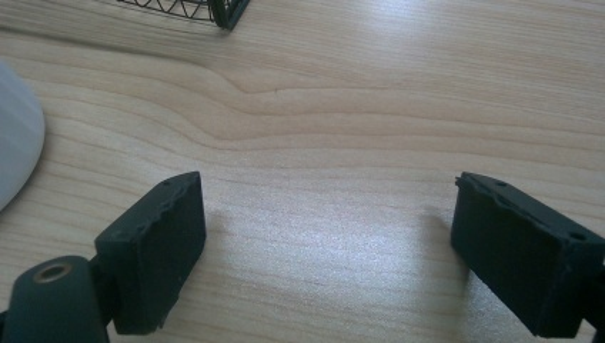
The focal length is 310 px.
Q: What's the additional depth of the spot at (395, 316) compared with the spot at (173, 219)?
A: about 20 mm
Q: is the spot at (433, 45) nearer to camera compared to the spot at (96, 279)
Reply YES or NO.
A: NO
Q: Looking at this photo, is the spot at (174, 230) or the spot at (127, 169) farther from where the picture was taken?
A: the spot at (127, 169)
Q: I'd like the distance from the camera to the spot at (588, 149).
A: about 122 mm
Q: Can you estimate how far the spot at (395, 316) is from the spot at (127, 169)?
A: about 107 mm
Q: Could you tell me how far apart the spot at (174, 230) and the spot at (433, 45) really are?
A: about 141 mm
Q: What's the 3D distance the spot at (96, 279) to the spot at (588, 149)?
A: about 168 mm
